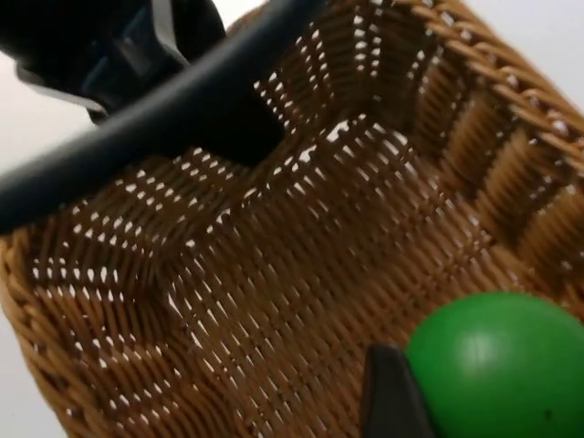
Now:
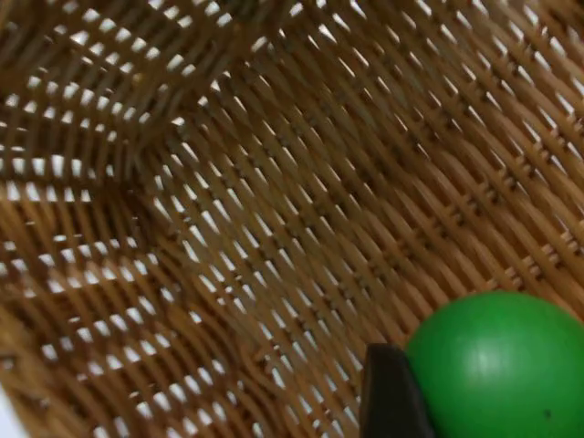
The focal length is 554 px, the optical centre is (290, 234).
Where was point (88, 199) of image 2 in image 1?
[123, 299]
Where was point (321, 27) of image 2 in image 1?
[295, 184]
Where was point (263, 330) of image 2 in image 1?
[251, 401]
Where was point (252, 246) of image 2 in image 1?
[244, 336]
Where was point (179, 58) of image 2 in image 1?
[195, 201]
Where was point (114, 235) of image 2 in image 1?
[141, 326]
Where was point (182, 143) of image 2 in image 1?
[193, 259]
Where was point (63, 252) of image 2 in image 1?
[108, 338]
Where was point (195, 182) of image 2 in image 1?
[202, 288]
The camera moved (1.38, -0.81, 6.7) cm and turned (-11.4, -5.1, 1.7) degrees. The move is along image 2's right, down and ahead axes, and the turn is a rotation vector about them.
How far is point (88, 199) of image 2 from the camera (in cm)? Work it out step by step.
Match in image 1: (123, 299)
Lens distortion: small
Without the rotation = (123, 299) rotated by (11.4, 5.1, -1.7) degrees = (177, 192)
Shift in x = 177 - 88 = 89 px
Pixels from centre = 177 - 290 = -113 px
Depth = (focal length · move right - pixels from centre · move ahead) / shift = (554 · 1.38 - (-113) · 6.7) / 89 = (764.52 - (-757.1)) / 89 = 1521.62 / 89 = 17.1 cm
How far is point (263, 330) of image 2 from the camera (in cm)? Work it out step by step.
Match in image 1: (251, 401)
Lens distortion: small
Without the rotation = (251, 401) rotated by (11.4, 5.1, -1.7) degrees = (304, 286)
Shift in y = 286 - 330 = -44 px
Pixels from centre = 286 - 234 = 52 px
Depth = (focal length · move down - pixels from centre · move ahead) / shift = (554 · (-0.81) - 52 · 6.7) / (-44) = (-448.74 - 348.4) / (-44) = -797.14 / (-44) = 18.1 cm
